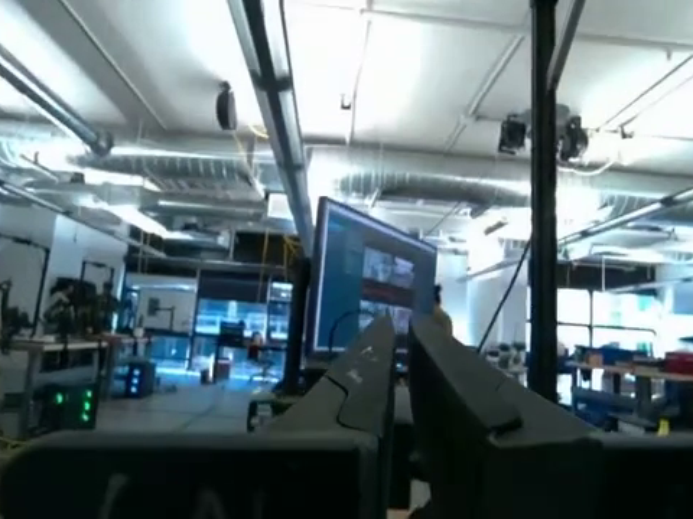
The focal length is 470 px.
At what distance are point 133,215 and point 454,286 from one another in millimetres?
3900

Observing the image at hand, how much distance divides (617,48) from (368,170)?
2.036 meters

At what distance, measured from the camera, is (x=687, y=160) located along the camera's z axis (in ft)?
12.779

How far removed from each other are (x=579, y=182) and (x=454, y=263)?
1653 mm

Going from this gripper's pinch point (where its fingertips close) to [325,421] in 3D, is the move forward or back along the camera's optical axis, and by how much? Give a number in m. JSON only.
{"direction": "back", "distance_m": 0.048}

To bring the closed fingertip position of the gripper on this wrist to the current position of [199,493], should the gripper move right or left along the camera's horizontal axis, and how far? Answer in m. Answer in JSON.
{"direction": "left", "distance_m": 0.023}

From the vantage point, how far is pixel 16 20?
2.916 meters

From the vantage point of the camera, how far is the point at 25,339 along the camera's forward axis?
14.237 ft

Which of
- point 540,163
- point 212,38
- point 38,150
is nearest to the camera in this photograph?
point 540,163

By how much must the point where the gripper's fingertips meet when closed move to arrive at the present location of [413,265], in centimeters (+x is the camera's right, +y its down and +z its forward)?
(23.1, 0.4, 157.8)

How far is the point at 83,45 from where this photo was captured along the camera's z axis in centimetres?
311.5

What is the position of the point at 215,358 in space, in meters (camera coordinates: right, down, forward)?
(-1.531, 1.163, 5.501)

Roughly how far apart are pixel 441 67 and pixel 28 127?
135.54 inches

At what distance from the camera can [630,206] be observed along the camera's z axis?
174.31 inches

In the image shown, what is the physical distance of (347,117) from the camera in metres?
3.695

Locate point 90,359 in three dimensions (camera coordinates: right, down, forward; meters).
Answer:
(-2.820, 1.106, 5.152)

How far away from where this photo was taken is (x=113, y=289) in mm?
5637

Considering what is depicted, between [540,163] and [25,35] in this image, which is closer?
[540,163]

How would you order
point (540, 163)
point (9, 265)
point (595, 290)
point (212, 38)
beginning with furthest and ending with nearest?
point (595, 290)
point (9, 265)
point (212, 38)
point (540, 163)

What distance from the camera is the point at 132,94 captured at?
361.6 cm

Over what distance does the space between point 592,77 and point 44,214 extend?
5549mm

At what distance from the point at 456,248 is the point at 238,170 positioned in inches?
99.04

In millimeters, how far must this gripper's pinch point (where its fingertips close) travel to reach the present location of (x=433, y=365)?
29

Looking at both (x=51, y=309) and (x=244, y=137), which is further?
(x=51, y=309)

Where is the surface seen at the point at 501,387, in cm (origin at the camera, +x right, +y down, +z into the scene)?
(2.4, 2.0, 7.1)

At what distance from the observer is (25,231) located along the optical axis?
5073 mm

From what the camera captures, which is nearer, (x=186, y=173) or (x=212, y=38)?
(x=212, y=38)
